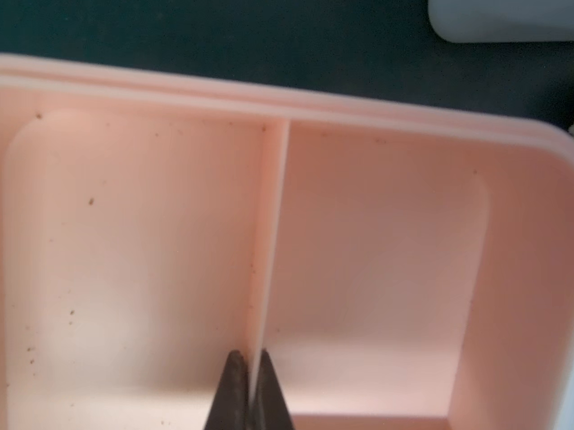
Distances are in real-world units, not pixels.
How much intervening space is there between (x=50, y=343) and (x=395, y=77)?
22.3cm

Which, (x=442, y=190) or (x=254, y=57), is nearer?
(x=442, y=190)

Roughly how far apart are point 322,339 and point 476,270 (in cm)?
6.7

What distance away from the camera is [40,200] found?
0.082 metres

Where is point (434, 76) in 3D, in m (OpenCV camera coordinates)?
(0.093, -0.084, 0.209)

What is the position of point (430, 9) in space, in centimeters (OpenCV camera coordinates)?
(8.6, -11.8, 19.6)

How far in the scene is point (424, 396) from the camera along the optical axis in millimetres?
141

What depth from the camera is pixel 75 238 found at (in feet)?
0.292

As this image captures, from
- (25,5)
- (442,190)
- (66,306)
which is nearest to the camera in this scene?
(66,306)

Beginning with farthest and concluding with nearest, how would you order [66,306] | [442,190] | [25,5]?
1. [25,5]
2. [442,190]
3. [66,306]

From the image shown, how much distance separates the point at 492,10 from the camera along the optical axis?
204mm

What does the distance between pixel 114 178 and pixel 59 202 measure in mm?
18

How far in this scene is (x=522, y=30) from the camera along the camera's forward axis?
214 mm

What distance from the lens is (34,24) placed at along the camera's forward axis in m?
0.149

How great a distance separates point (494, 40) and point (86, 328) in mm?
270

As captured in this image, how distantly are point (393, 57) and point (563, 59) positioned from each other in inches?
4.59

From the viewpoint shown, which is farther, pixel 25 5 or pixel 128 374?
pixel 25 5

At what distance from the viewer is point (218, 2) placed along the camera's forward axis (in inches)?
6.68

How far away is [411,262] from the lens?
0.129 meters

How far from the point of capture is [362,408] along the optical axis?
13.5 cm

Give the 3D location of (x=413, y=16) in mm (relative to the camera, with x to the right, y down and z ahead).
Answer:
(77, -116, 198)

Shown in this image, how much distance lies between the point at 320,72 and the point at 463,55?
93 mm

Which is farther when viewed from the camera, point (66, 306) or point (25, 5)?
point (25, 5)
